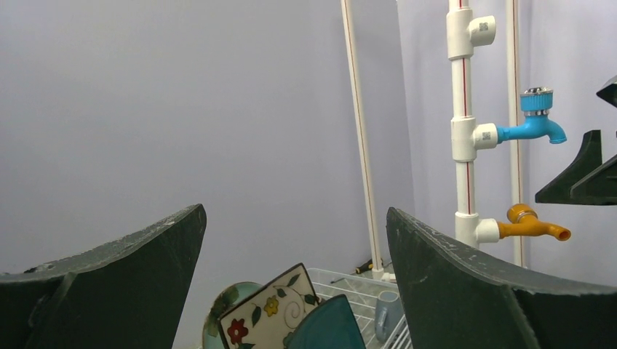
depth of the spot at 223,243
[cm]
I'd say 81.5 centimetres.
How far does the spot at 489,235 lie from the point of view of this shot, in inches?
The camera is 18.8 inches from the spot at 489,235.
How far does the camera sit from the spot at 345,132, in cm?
About 98.2 centimetres.
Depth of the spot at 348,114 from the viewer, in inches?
Estimated at 38.7 inches.
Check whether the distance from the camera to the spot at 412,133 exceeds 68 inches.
no
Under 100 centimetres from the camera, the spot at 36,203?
yes
